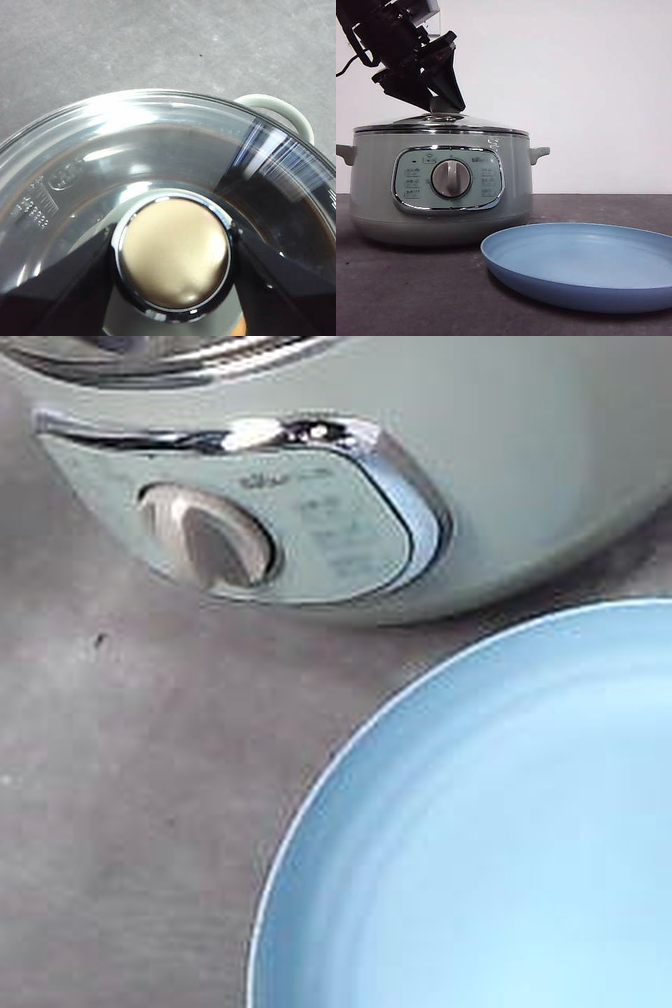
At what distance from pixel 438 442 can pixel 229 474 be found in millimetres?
54

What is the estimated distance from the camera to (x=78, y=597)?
1.749ft

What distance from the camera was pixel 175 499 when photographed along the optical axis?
384 millimetres

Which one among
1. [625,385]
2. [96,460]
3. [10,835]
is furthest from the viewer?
[10,835]

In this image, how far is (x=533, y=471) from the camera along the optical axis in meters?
0.38

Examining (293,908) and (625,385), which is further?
(293,908)

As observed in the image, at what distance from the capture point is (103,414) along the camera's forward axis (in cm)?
38.0

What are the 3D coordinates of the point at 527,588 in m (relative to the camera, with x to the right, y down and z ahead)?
(0.057, -0.025, 0.427)

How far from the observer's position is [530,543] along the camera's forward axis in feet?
1.32

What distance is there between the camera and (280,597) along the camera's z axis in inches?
16.31

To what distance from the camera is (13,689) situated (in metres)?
0.52

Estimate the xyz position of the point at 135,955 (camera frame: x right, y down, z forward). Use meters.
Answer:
(-0.063, 0.089, 0.445)

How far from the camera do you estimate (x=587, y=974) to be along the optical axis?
0.37 m

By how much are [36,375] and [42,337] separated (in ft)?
0.04

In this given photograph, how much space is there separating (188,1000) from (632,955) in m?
0.14

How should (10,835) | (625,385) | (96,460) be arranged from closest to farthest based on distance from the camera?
(625,385), (96,460), (10,835)

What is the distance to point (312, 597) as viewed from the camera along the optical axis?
1.344 ft

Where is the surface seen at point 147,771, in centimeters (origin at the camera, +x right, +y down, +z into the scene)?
(-6.3, 3.4, 47.9)

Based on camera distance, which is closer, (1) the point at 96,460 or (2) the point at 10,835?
(1) the point at 96,460

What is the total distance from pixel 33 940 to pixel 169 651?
0.359ft

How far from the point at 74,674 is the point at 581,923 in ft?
0.72

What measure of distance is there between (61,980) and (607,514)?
22.3 cm

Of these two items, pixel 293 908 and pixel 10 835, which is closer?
pixel 293 908
